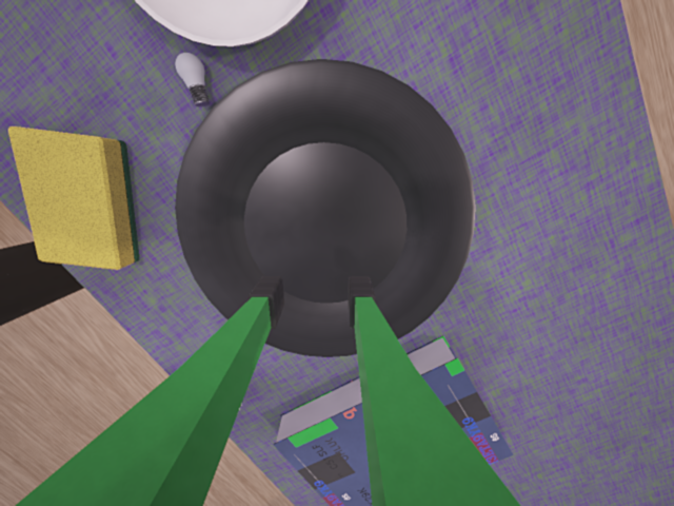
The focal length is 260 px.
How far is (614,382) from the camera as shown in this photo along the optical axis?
28.7 centimetres

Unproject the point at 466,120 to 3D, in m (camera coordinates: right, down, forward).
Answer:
(0.106, -0.109, 0.212)

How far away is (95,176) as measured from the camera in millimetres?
203

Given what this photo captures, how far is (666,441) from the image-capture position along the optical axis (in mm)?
312

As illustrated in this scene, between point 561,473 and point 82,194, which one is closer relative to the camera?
point 82,194

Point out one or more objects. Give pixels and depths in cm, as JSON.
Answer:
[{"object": "bulb", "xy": [193, 77], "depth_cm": 19.1}, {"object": "book", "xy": [339, 434], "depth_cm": 26.8}, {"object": "sponge", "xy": [77, 197], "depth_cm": 20.8}, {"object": "plate", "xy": [325, 200], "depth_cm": 22.8}]

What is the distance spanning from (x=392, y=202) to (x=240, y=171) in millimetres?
133

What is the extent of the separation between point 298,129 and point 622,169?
278 mm

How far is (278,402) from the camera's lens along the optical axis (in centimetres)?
30.1

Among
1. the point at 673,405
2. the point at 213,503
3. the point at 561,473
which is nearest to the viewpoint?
the point at 673,405

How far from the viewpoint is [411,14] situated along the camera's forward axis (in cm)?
19.1

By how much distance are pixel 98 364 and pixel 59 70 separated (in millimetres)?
1622

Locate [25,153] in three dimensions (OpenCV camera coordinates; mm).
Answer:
(-240, -77, 199)

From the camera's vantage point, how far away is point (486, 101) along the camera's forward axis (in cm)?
20.7

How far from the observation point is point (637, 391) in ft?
0.952

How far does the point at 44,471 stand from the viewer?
1.528 meters

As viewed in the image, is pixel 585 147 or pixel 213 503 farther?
pixel 213 503

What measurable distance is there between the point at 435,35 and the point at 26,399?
2280 millimetres
